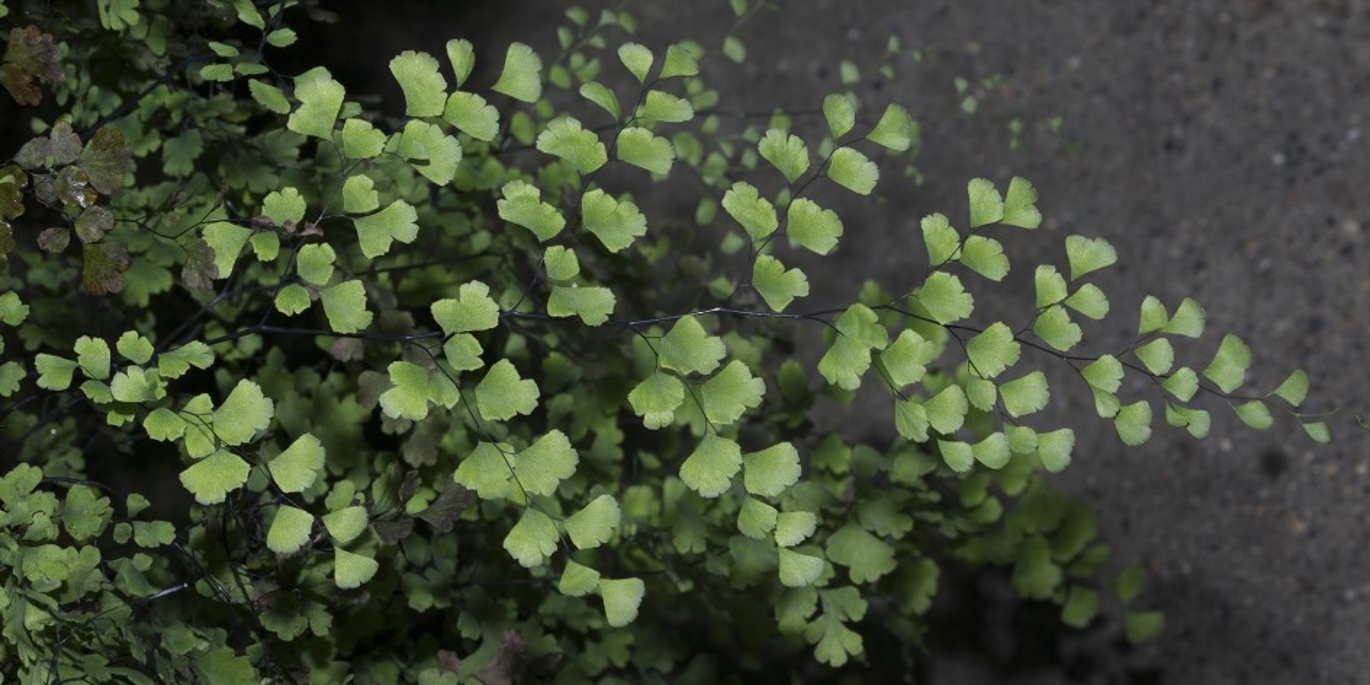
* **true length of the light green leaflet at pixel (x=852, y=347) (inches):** 0.6
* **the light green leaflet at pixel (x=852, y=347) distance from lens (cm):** 36.0
